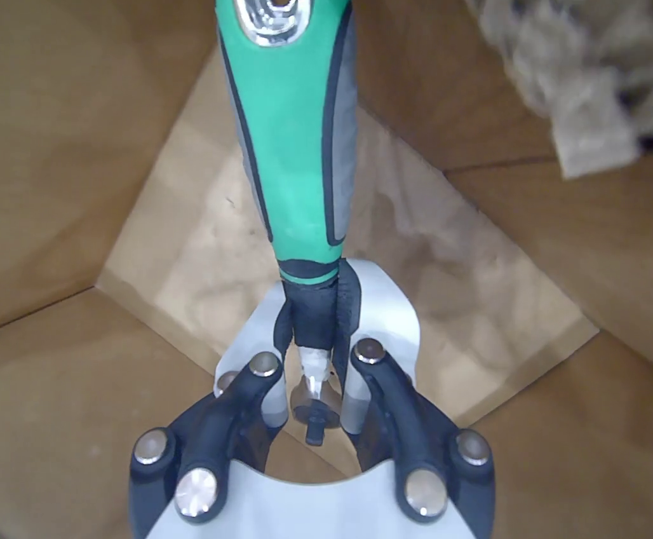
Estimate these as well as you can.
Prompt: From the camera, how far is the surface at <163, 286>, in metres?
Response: About 0.227m.

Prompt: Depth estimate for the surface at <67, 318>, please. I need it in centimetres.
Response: About 20.4cm from the camera.

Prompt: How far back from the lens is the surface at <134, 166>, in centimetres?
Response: 18.9cm.

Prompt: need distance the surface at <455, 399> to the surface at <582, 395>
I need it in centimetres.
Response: Estimated: 7.6cm.

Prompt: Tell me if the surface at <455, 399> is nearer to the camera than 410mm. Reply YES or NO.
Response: YES.

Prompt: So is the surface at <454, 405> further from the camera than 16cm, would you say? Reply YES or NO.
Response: YES.

